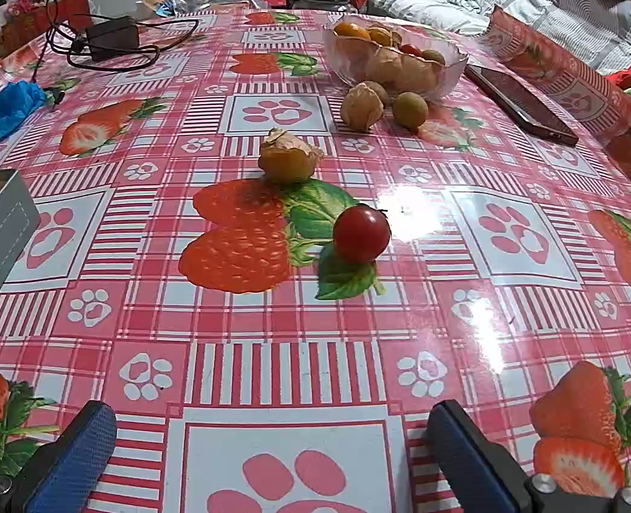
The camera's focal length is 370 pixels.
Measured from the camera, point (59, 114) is 10.0 in away.
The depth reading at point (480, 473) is 2.9 in.
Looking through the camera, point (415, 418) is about 4.4 in away.
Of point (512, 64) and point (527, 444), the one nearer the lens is point (527, 444).
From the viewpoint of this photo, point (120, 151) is 8.1 in away.
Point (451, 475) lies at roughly 3.4 in from the camera.
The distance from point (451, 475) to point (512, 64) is 23.0 in.
